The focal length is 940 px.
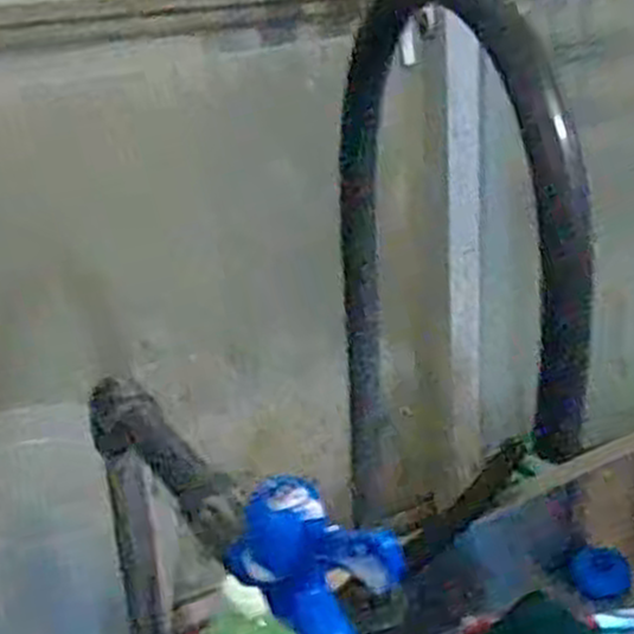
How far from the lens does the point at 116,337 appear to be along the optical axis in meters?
0.750

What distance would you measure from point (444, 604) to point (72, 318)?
377 millimetres

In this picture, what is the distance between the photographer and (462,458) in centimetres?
81.7

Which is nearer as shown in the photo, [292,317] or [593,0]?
[292,317]

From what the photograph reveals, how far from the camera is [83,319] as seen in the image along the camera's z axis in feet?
2.480

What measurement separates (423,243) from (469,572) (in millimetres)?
281

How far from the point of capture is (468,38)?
0.736 meters

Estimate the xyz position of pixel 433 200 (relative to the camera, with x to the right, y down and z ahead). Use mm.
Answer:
(99, -99, 791)

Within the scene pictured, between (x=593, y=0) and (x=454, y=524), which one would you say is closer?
(x=454, y=524)

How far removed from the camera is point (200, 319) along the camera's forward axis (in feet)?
2.500

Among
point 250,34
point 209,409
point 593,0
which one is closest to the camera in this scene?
point 209,409

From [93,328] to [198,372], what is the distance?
3.49 inches

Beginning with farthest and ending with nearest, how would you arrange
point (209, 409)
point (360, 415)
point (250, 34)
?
point (250, 34)
point (209, 409)
point (360, 415)

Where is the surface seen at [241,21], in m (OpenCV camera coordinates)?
(-0.069, -0.271, 0.867)

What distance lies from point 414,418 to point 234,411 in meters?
0.164

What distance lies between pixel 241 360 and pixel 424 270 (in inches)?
6.98

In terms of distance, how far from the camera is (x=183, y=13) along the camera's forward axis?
85.6 cm

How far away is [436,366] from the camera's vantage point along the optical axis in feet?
2.710

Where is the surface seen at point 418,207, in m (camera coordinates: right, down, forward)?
(0.087, -0.093, 0.796)

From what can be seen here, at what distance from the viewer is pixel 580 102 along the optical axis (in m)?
1.128

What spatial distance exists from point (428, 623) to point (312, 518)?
1.558 ft

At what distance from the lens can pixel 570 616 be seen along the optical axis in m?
0.774
